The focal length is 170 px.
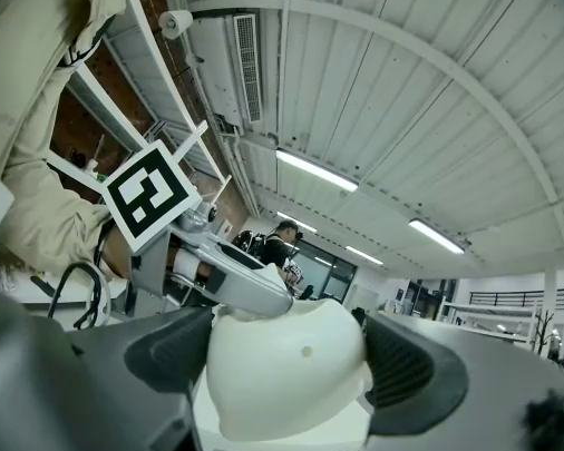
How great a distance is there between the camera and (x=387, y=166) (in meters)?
1.97

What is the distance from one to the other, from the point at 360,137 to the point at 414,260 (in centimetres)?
409.1

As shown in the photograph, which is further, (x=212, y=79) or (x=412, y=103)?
(x=212, y=79)

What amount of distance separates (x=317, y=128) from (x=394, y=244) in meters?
3.47

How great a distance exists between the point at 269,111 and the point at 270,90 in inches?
13.66

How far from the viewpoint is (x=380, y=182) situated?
2.30 m

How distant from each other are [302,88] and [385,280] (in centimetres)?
647.7

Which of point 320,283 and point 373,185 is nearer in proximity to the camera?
point 373,185

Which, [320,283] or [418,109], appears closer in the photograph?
[418,109]

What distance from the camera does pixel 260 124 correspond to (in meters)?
2.38

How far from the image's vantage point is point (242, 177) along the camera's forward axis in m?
3.57

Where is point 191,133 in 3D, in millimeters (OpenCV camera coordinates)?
(-923, -933, 1471)

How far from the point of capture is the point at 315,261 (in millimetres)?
5534

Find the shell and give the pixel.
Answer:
(288, 376)

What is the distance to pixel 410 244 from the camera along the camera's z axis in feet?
11.00

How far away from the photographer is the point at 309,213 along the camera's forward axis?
4450mm

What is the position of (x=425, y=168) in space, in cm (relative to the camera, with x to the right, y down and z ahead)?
(177.3, -71.6, 164.2)

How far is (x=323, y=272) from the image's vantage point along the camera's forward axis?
17.840 feet
